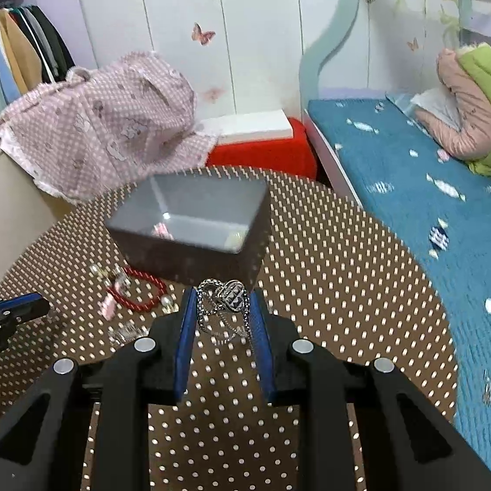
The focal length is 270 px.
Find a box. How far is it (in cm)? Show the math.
Position in the image: (218, 220)
Edges: (184, 283), (191, 175)
Size in the image = sqrt((191 - 184)^2 + (283 - 175)^2) = 108 px
Actual size ≈ 11.5 cm
Distance = focal length * actual size / size in the image = 270 * 11.5 / 108 = 28.8 cm
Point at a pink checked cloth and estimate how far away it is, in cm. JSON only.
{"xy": [96, 131], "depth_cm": 75.7}
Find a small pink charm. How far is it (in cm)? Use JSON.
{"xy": [106, 311], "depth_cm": 24.3}
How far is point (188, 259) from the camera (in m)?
0.23
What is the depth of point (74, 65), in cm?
112.2
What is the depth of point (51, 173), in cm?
85.5
